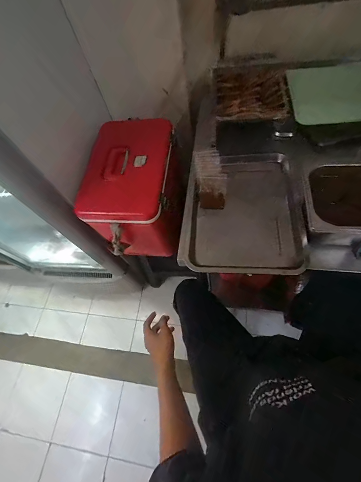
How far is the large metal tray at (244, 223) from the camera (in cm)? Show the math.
Edges: (180, 230), (306, 231)
Physical span: about 31.1 cm
Span in the image = sqrt((306 - 180)^2 + (231 - 230)^2) = 126 px
Focal length: about 230 px
Depth = focal length * physical span / span in the image = 230 * 31.1 / 126 = 56.8 cm
